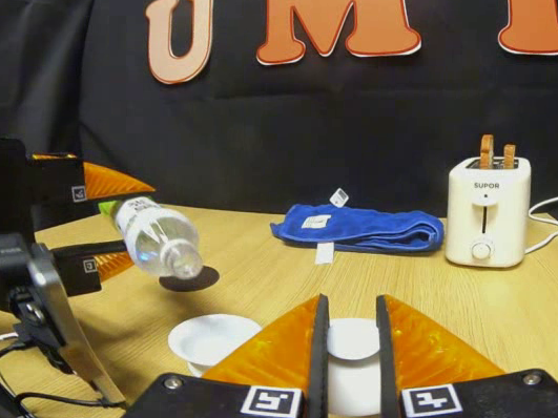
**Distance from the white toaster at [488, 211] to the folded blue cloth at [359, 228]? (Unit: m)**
About 0.250 meters

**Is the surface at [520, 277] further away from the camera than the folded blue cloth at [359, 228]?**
No

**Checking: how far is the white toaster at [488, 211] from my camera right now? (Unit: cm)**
About 38.1 centimeters

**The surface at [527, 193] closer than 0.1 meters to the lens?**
No

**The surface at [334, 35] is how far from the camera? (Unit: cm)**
About 58.0 centimeters

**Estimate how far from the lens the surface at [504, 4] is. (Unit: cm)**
About 38.5 centimeters

